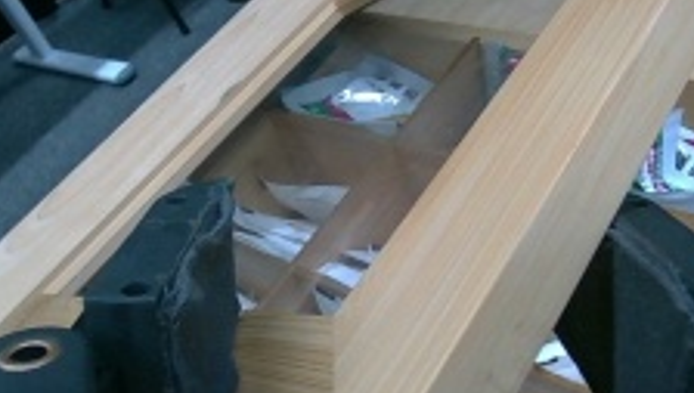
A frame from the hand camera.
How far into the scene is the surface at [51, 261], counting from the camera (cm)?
39.4 cm
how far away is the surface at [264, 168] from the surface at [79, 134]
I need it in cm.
159.9 cm
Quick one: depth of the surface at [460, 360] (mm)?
80 mm
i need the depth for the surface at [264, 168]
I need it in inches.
12.2 in
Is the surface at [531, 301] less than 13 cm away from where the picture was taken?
yes
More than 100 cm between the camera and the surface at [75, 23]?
yes
